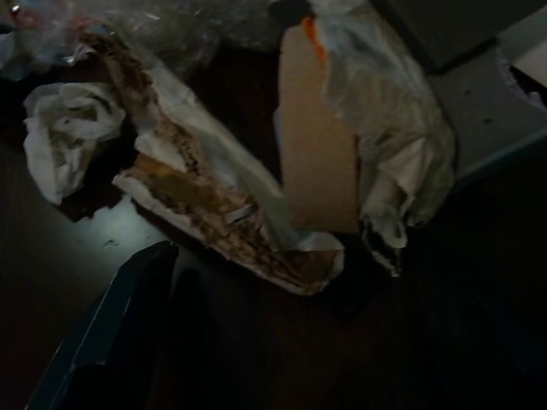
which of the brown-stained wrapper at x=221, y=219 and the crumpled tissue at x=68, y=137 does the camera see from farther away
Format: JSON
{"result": "crumpled tissue"}
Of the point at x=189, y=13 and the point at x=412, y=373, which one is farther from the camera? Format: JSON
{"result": "point at x=189, y=13"}
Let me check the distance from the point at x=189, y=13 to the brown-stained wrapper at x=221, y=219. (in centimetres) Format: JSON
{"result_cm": 7.8}
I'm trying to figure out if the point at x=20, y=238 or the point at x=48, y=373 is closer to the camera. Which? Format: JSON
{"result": "point at x=48, y=373"}
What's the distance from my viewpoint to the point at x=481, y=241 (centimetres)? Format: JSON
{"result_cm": 10.8}
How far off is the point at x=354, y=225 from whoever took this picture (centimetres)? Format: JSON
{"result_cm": 9.6}
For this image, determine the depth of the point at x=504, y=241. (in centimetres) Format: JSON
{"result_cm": 10.7}
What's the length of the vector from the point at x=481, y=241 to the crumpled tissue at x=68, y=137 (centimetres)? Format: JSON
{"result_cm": 13.1}
